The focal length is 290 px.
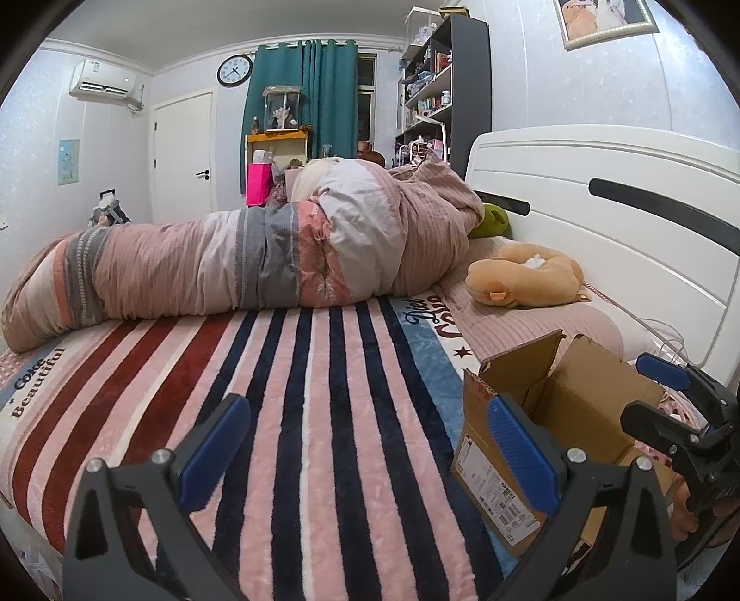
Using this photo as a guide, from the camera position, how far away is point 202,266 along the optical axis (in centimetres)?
56.8

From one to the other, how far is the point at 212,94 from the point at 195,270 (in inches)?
120.32

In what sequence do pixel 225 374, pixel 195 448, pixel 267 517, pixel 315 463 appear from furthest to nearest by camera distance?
pixel 225 374
pixel 315 463
pixel 267 517
pixel 195 448

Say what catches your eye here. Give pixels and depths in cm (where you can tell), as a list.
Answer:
- rolled quilt [259, 259]: 60.8 cm
- white headboard [601, 199]
- tan plush toy [527, 278]: 53.5 cm

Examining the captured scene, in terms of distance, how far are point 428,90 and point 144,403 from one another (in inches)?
92.23

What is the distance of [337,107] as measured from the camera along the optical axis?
232.0 centimetres

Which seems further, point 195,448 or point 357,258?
point 357,258

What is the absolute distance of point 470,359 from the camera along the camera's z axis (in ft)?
1.713

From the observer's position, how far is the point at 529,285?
0.529m

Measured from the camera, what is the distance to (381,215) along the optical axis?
605 millimetres

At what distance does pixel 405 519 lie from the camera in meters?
0.251

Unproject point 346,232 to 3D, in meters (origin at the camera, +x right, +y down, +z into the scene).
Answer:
(-0.049, -0.180, 0.612)

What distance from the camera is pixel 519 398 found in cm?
29.0

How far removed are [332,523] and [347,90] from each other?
3194 millimetres

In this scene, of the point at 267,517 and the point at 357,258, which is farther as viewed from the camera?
the point at 357,258

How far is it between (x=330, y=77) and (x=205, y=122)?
1448 mm

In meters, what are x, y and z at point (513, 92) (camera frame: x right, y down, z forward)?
(0.762, -1.167, 1.004)

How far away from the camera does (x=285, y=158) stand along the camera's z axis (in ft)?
8.143
